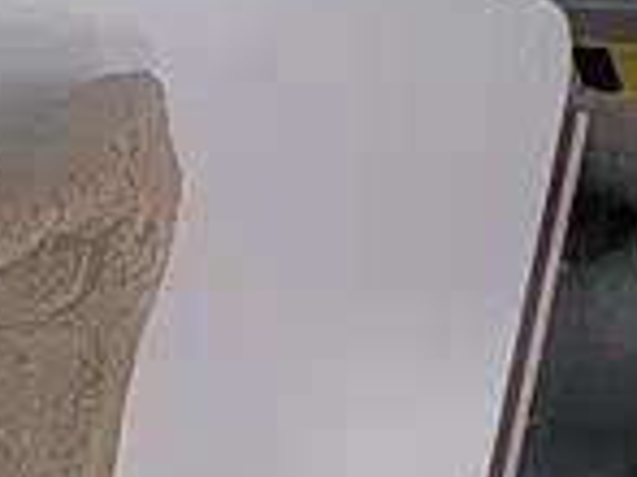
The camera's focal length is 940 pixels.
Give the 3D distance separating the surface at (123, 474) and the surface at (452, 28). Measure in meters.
Estimated: 0.226 meters.
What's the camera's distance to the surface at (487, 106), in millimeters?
Depth: 436 millimeters.
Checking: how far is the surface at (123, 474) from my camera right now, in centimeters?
Approximately 28.7 centimeters.
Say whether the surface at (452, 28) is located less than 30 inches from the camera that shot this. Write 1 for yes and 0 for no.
1
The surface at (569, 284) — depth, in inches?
Around 131.4 inches.
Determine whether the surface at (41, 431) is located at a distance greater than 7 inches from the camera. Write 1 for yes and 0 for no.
1
